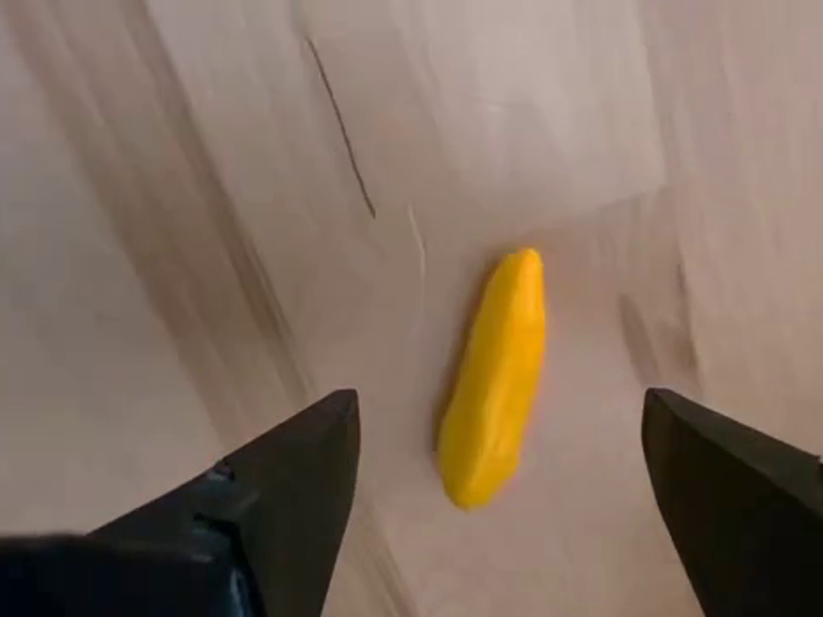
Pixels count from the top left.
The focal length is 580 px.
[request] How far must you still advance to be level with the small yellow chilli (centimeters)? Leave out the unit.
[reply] 2.4
